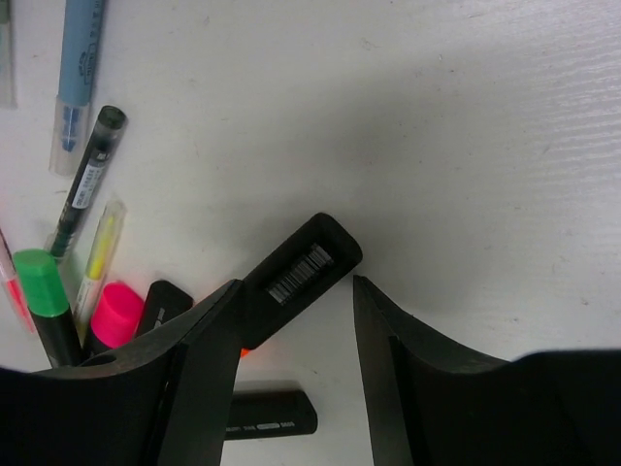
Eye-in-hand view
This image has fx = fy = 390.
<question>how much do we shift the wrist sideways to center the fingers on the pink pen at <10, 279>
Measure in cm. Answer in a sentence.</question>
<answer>The lateral offset of the pink pen at <10, 279> from the gripper fingertips is 19.5 centimeters left.</answer>
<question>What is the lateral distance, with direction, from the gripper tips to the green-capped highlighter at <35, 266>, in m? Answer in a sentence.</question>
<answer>Centering the tool tip on the green-capped highlighter at <35, 266> calls for a sideways translation of 0.139 meters left.</answer>
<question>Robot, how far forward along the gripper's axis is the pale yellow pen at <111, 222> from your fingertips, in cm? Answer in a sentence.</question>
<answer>Ignoring sideways offset, the pale yellow pen at <111, 222> is ahead of the fingertips along the gripper's axis by 4.5 centimeters.</answer>
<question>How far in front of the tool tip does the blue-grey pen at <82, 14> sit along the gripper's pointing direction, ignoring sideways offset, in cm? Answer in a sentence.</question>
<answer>In the pointing direction, the distance still to close between the jaws and the blue-grey pen at <82, 14> is 7.2 centimeters.</answer>
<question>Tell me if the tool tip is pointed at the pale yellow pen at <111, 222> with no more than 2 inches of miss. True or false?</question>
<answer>false</answer>
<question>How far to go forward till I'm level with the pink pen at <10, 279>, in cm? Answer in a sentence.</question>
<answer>Projected onto the approach axis, the distance from the fingertips to the pink pen at <10, 279> comes to 6.0 centimeters.</answer>
